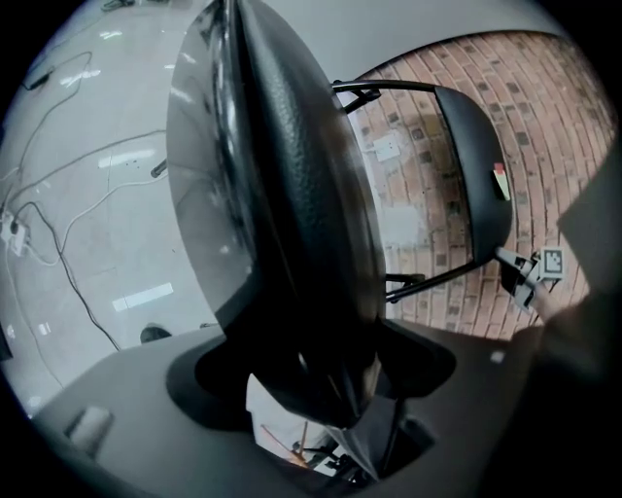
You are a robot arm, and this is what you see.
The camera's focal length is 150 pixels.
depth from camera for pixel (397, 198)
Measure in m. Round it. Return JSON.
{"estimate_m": 0.47}
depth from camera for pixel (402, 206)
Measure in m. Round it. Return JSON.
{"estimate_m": 0.46}
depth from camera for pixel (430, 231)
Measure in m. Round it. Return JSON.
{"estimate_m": 0.42}
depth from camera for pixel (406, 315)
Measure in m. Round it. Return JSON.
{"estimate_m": 0.53}
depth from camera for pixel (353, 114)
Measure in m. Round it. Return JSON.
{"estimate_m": 0.47}
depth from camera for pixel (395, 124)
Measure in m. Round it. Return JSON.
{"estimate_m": 0.39}
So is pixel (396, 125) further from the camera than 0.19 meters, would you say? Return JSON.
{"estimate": true}
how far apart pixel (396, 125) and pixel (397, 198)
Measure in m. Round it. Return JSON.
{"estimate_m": 0.27}
